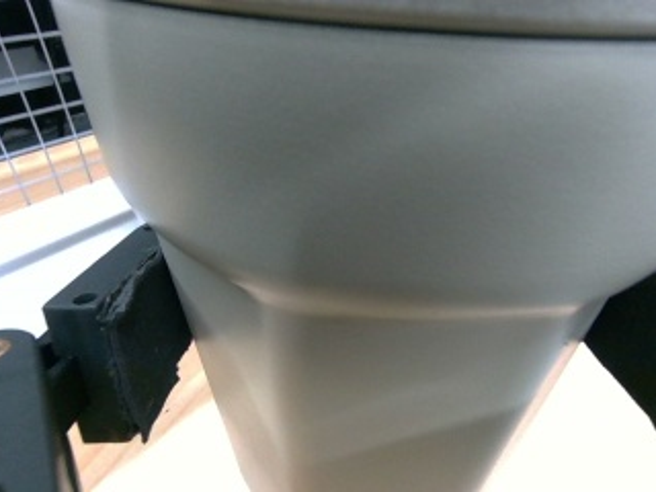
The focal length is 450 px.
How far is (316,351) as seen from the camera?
0.203 feet

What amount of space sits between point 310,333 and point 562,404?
0.770ft

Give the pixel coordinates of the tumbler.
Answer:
[413, 255]

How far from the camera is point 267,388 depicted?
7.0 centimetres

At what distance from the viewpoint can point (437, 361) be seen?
6.1cm

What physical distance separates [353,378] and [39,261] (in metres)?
0.321

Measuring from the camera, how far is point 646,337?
0.244 feet

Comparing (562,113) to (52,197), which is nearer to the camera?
(562,113)

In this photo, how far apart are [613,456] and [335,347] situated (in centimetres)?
23.4

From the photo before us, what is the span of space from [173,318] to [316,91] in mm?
60

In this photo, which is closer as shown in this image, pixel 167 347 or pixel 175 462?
pixel 167 347

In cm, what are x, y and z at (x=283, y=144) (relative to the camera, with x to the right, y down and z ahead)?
(-0.4, -1.0, 4.6)

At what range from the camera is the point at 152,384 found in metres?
0.080

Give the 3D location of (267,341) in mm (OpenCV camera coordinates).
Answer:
(-8, 14, 64)

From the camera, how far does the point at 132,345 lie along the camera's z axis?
2.90 inches

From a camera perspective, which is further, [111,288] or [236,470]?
[236,470]

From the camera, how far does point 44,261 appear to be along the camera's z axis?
1.033 ft

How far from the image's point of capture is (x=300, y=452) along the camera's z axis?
0.247 feet
